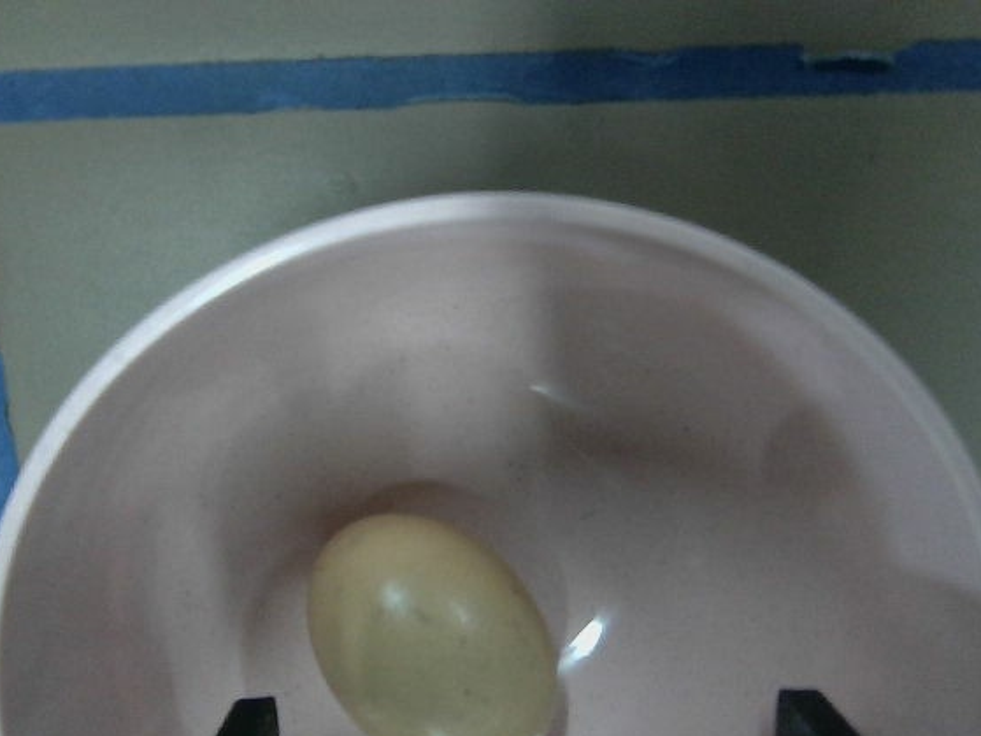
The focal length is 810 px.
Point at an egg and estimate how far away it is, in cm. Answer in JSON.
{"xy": [427, 631], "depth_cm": 15.2}
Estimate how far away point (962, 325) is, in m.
0.176
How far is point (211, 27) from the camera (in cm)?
16.1
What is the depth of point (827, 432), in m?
0.127
